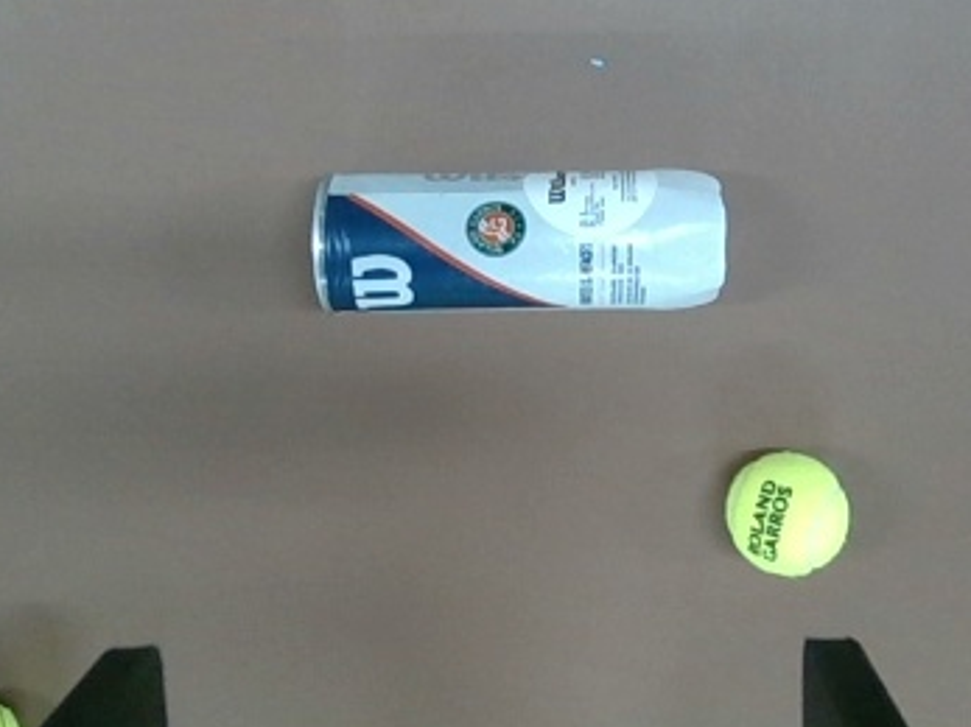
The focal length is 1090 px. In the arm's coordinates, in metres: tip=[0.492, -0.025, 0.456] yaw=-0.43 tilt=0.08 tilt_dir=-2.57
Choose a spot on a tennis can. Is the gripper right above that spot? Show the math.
Tennis can: at (521, 241)
Spot straight below the gripper: (560, 242)
Error right in the image ~ -0.019 m
Error up in the image ~ 0.001 m
Image right, in the arm's axes = (cos(yaw), sin(yaw)) = (cos(-0.43), sin(-0.43)) = (0.909, -0.417)
Image up, in the arm's axes = (-sin(yaw), cos(yaw)) = (0.417, 0.909)
Move = error right * image right + error up * image up = -0.019 * (0.909, -0.417) + 0.001 * (0.417, 0.909) = (-0.017, 0.009) m
New position = tip + move = (0.492, -0.025) + (-0.017, 0.009) = (0.475, -0.016) m
Length of the move = sqrt((-0.017)**2 + 0.009**2) = 0.019 m
Lined up (within 0.02 m)? 0.019 < 0.02, so yes
